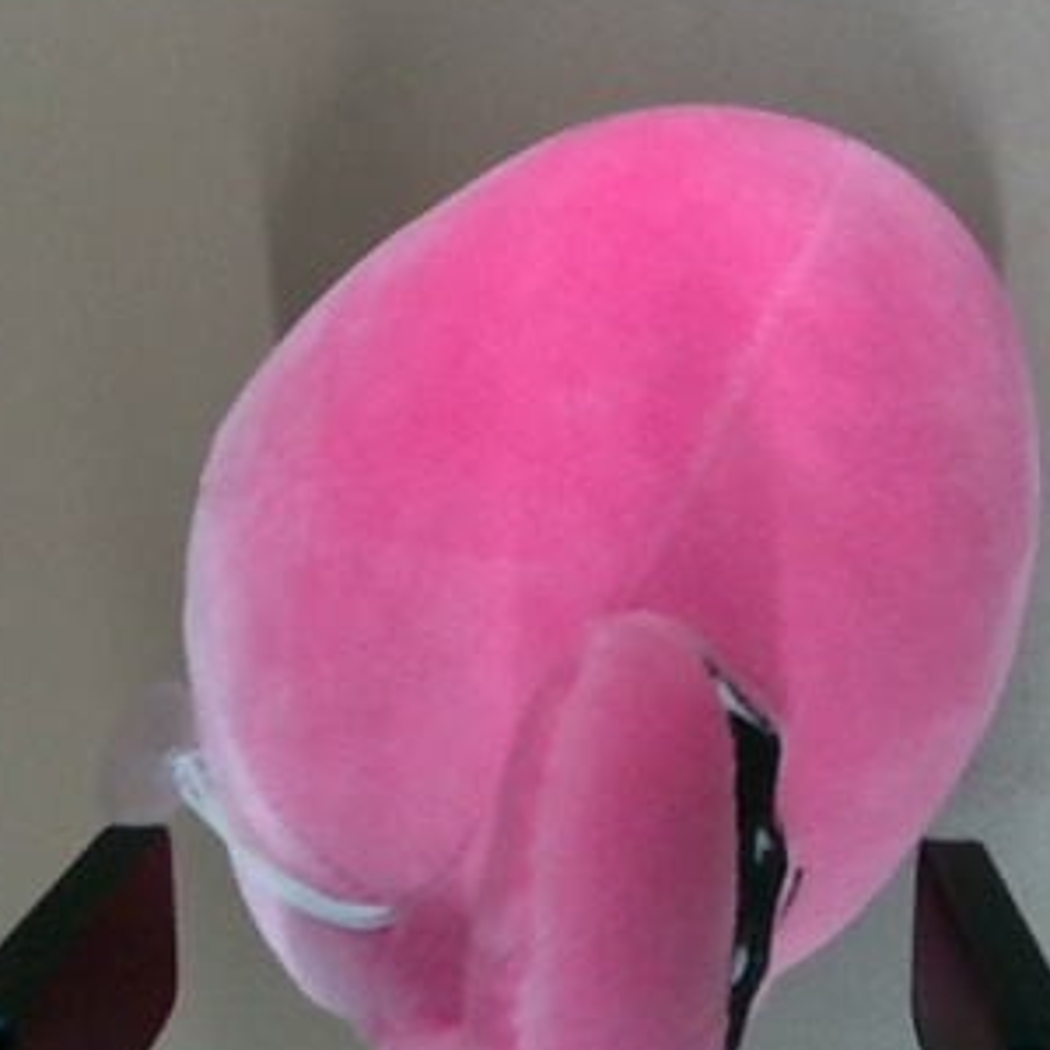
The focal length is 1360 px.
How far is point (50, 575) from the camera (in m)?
0.337
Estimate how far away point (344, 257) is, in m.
0.291
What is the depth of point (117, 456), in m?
0.321
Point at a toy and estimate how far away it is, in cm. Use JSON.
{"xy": [614, 523], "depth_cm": 16.8}
